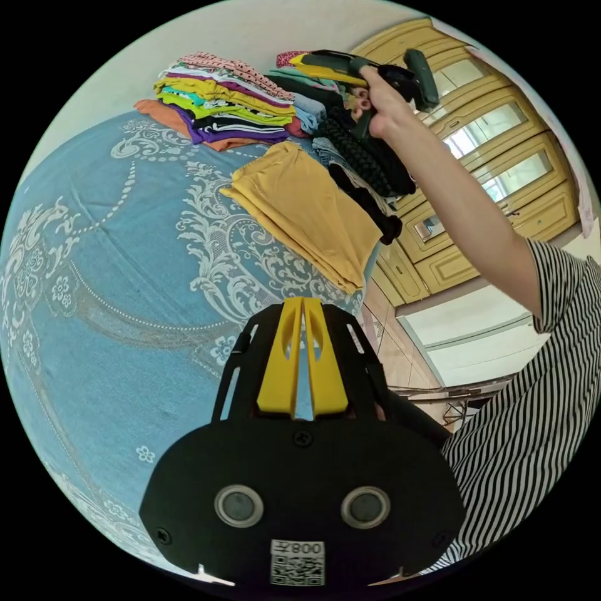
If I'm looking through this camera, how far away is the surface at 365,426? Tell me briefly. From the lens, the surface at 365,426 is about 0.049 meters away.
If I'm looking through this camera, how far away is the surface at 226,439? Tell me briefly. From the lens, the surface at 226,439 is about 0.045 meters away.
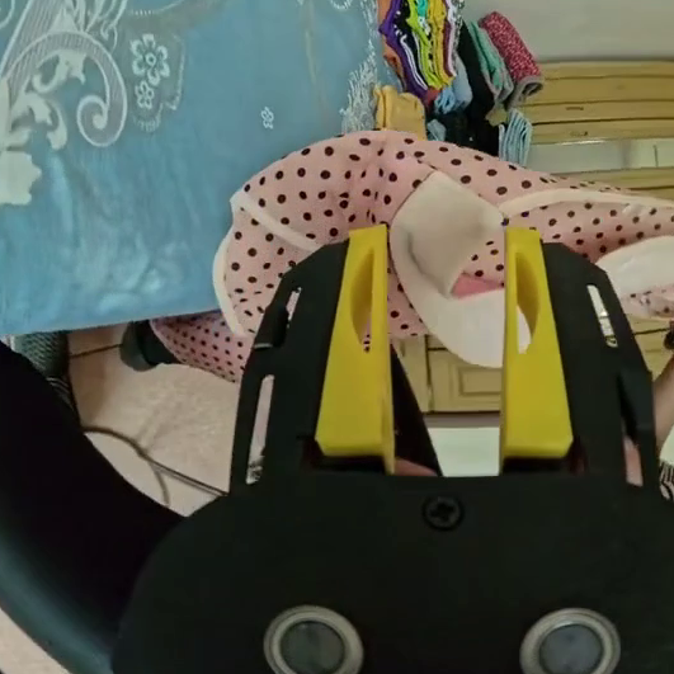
If I'm looking through this camera, how far away is the surface at 635,29? Tell me briefly. From the lens, the surface at 635,29 is about 0.869 meters away.
If I'm looking through this camera, how far away is the surface at 206,132? Tell me briefly. From the lens, the surface at 206,132 is about 0.298 meters away.
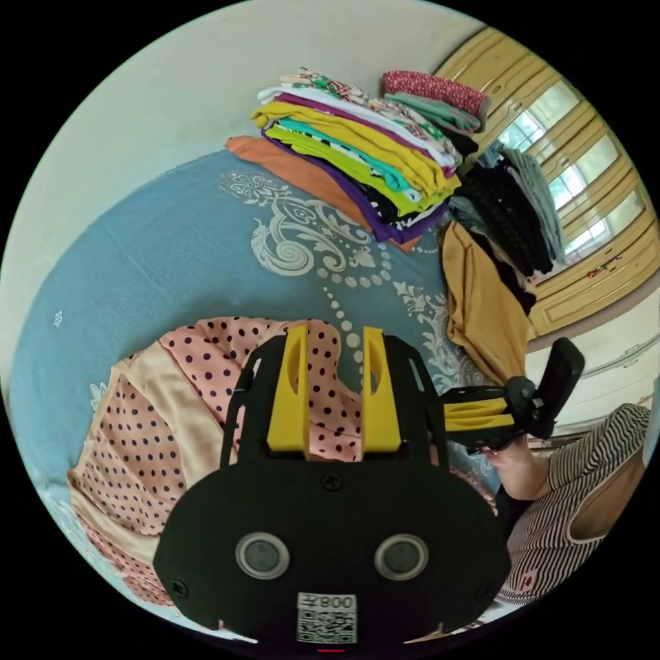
If I'm looking through this camera, how far away is the surface at 488,236? Tell me briefly. From the lens, the surface at 488,236 is about 0.558 meters away.
If I'm looking through this camera, how far away is the surface at 301,489? Tell me briefly. From the lens, the surface at 301,489 is about 0.045 meters away.
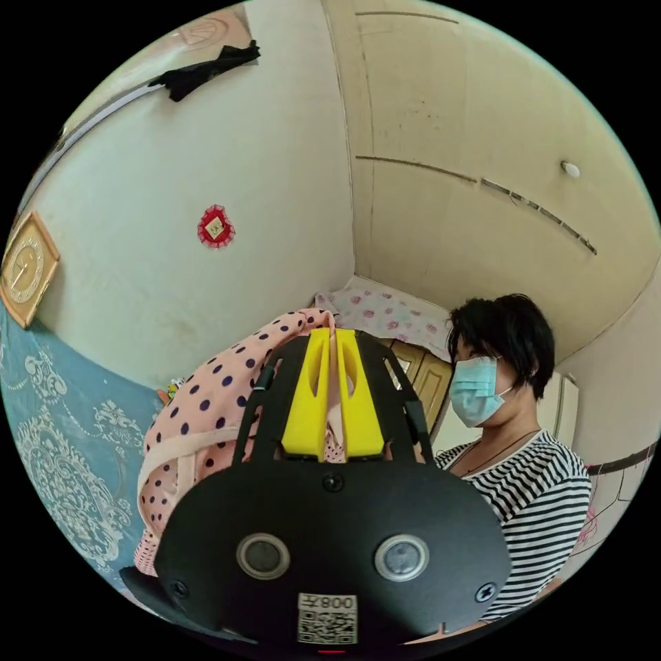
If I'm looking through this camera, how far away is the surface at 233,192? Tell me briefly. From the lens, the surface at 233,192 is about 1.013 meters away.
If I'm looking through this camera, how far away is the surface at 445,208? Tell me briefly. From the lens, the surface at 445,208 is about 1.534 meters away.
